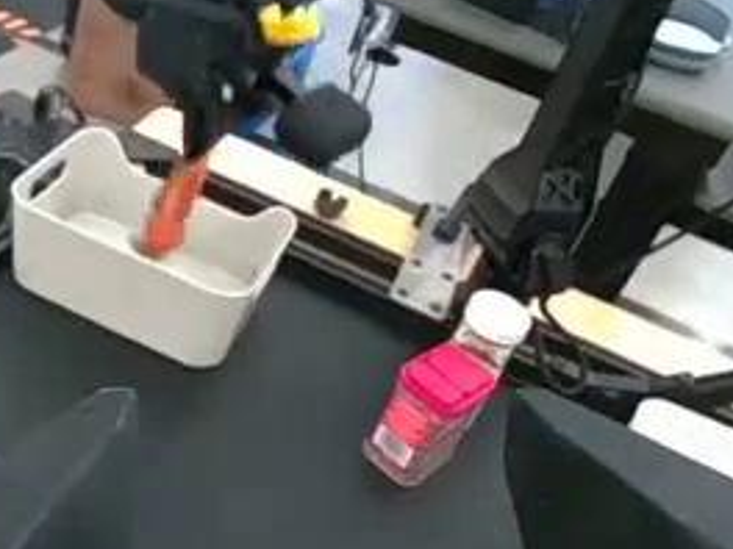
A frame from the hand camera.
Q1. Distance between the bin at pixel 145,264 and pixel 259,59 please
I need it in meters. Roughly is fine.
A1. About 0.18 m.

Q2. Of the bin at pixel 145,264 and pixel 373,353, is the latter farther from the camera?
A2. Yes.

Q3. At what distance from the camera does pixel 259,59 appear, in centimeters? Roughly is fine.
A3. About 52 cm.

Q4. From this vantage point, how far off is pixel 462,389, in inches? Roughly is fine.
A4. About 24 in.

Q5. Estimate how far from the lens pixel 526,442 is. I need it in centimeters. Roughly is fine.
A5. About 10 cm.

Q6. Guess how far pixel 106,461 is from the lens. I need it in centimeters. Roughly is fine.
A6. About 9 cm.

